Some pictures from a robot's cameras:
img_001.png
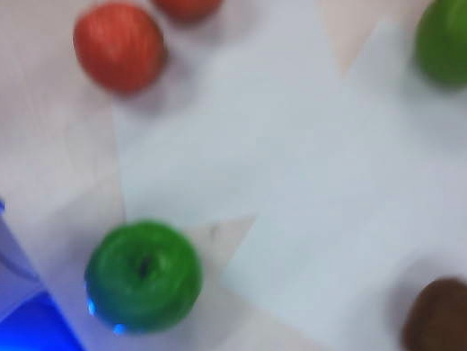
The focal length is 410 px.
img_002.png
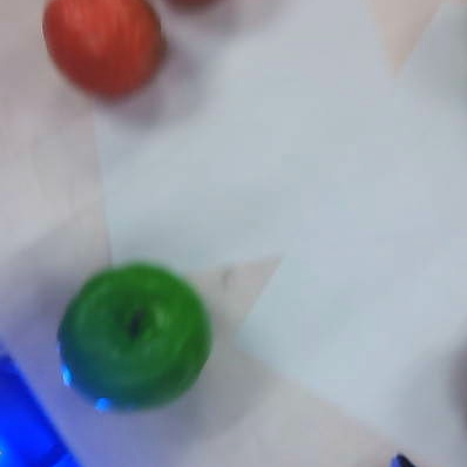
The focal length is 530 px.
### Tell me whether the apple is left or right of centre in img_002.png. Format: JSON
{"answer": "left"}

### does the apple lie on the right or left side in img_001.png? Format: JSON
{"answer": "left"}

